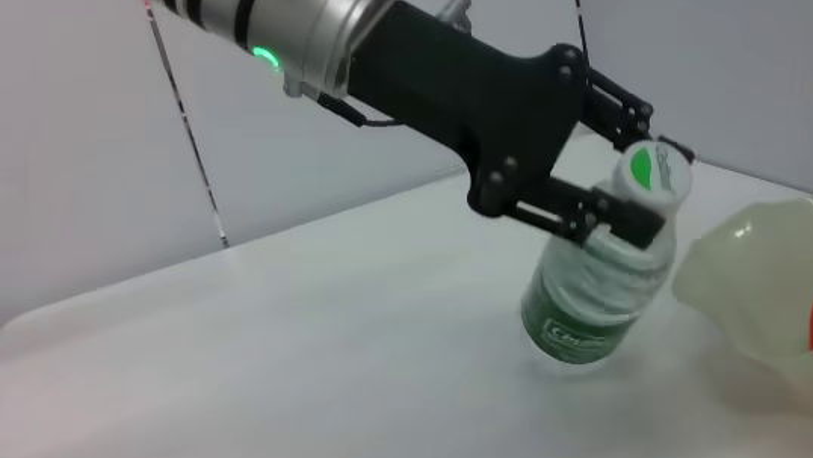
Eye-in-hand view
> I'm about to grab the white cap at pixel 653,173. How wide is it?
Best guess: 3.4cm.
